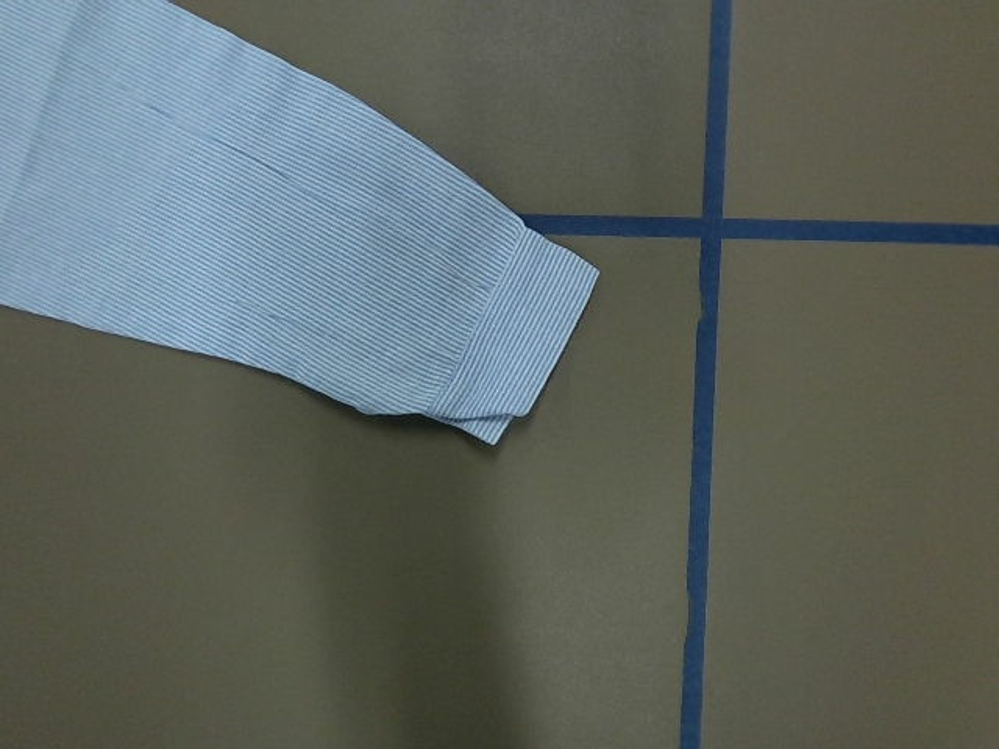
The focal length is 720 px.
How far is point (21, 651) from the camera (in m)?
0.377
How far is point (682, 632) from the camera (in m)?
0.360
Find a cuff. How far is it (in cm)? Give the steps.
Position in the image: (539, 297)
Edges: (468, 433), (564, 249)
Size in the image = √((564 - 468)² + (433 - 249)²) = 208 px
Real size ≈ 10.2 cm
Depth = focal length · real size / size in the image = 720 · 10.2 / 208 = 35.3 cm
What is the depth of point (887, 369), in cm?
35.2
